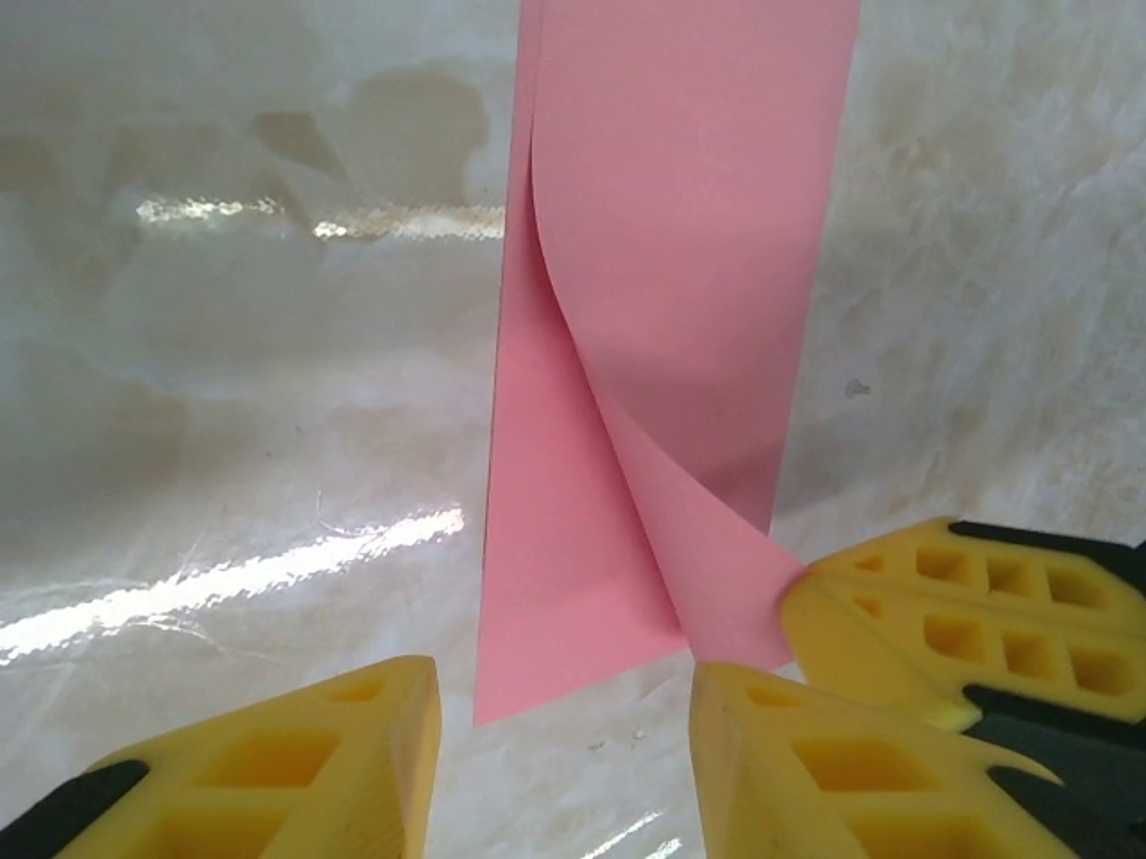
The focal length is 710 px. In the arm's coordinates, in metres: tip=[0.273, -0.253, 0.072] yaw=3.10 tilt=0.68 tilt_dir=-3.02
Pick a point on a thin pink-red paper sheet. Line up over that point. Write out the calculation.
Thin pink-red paper sheet: pixel (677, 120)
Where the gripper would land: (383, 531)
Gap right in the picture ≈ 0.072 m
Gap up in the picture ≈ 0.076 m
Picture right, in the arm's axes = (cos(yaw), sin(yaw)) = (cos(3.10), sin(3.10)) = (-0.999, 0.042)
Picture up, in the arm's axes = (-sin(yaw), cos(yaw)) = (-0.042, -0.999)
Move = gap right × picture right + gap up × picture up = 0.072 × (-0.999, 0.042) + 0.076 × (-0.042, -0.999) = (-0.075, -0.073) m
Target = tip + move = (0.273, -0.253) + (-0.075, -0.073) = (0.198, -0.326) m
Distance to move = √((-0.075)² + (-0.073)²) = 0.105 m
Lined up before the move (within 0.02 m)? 0.105 ≥ 0.02, so no
